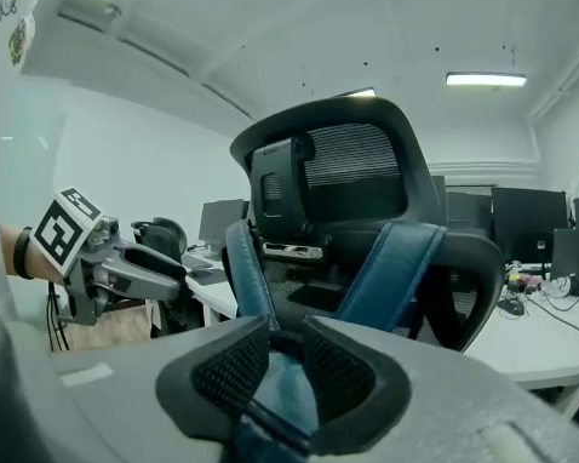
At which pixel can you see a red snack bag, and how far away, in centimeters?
no red snack bag in this image
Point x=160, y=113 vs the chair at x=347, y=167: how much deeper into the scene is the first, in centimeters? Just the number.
154
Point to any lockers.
lockers not found
